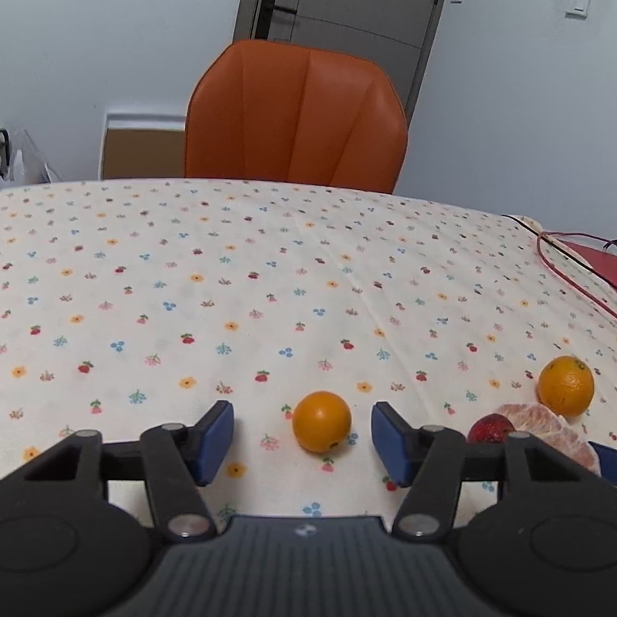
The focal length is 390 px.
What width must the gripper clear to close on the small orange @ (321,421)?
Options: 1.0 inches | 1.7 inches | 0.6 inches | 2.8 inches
1.0 inches
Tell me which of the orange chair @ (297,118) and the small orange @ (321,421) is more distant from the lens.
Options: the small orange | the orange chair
the orange chair
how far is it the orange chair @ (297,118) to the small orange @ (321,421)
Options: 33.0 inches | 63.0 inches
33.0 inches
